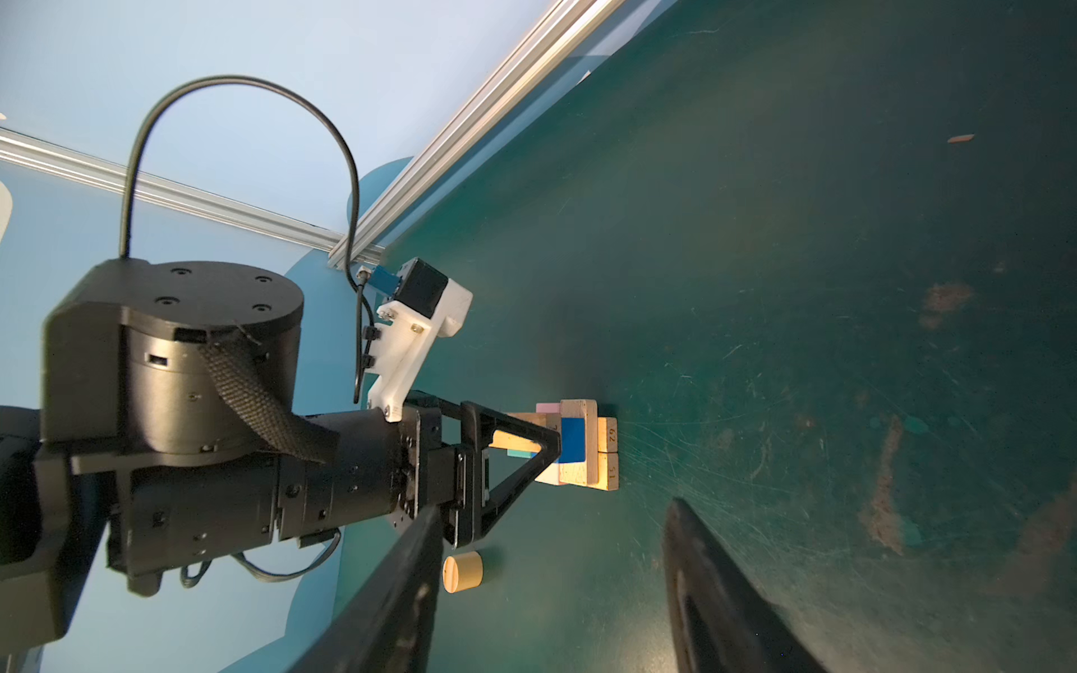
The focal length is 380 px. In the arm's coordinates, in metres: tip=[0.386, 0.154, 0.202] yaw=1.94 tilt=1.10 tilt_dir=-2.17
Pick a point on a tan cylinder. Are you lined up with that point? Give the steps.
Tan cylinder: pixel (461, 571)
Spot straight below the gripper: (782, 486)
Offset right in the image ~ -0.297 m
Offset up in the image ~ -0.083 m
Image right, in the arm's axes = (cos(yaw), sin(yaw)) = (cos(1.94), sin(1.94)) = (-0.361, 0.933)
Image up, in the arm's axes = (-sin(yaw), cos(yaw)) = (-0.933, -0.361)
Move = offset right * image right + offset up * image up = -0.297 * (-0.361, 0.933) + (-0.083) * (-0.933, -0.361) = (0.185, -0.247) m
New position = tip + move = (0.386, 0.154) + (0.185, -0.247) = (0.571, -0.093) m
Distance to move = sqrt(0.185**2 + (-0.247)**2) = 0.309 m
Lined up (within 0.02 m)? 0.309 >= 0.02, so no
